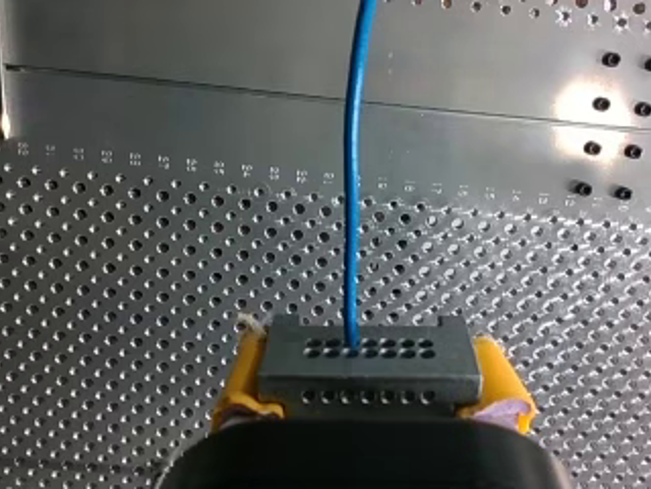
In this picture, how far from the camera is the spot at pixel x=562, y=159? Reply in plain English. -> 43.7 cm, roughly.
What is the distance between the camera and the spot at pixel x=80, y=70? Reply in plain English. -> Depth: 43.7 cm.
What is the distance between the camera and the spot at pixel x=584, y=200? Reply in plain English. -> The camera is 44.5 cm from the spot at pixel x=584, y=200.
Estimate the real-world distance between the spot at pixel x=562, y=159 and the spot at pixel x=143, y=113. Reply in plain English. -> My estimate is 30.1 cm.
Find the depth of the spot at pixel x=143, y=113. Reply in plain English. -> About 44.4 cm.
